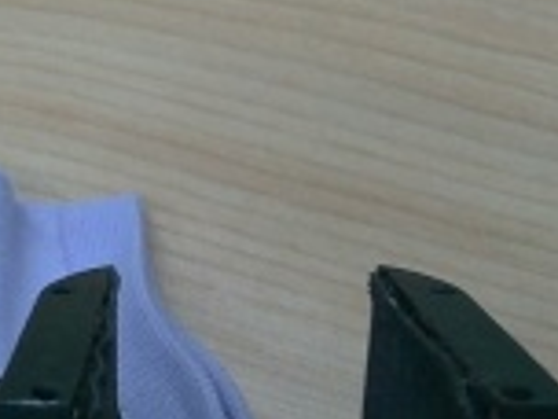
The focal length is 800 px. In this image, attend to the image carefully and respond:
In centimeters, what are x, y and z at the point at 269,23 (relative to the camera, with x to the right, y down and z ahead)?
(-0.3, -4.3, 19.2)

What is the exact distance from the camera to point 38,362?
0.076 metres

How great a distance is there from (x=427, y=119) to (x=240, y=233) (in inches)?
1.90

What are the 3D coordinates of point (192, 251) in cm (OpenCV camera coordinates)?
(-1.7, 0.8, 15.7)

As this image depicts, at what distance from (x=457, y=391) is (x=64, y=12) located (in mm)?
150

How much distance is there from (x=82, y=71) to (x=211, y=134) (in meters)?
0.035

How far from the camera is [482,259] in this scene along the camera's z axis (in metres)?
0.158

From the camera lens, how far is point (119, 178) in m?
0.167

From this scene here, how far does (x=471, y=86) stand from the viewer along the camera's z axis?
182 mm

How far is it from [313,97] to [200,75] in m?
0.026

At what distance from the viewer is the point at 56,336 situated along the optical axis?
0.266ft

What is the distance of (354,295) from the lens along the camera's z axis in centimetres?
15.3

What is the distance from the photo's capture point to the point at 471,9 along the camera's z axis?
19.5 centimetres

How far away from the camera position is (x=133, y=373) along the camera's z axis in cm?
13.6

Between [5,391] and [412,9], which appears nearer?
[5,391]

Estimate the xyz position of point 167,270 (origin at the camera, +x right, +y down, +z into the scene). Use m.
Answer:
(-0.022, 0.012, 0.155)

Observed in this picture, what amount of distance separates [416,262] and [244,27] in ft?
0.234

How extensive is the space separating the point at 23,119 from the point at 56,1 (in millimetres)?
37

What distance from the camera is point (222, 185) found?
16.6 centimetres
